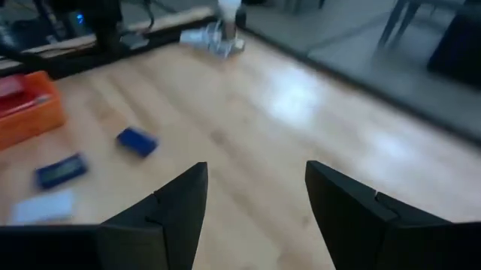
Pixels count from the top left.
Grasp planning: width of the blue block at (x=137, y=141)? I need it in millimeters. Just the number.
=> 39
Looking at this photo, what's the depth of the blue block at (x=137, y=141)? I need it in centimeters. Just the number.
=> 39.9
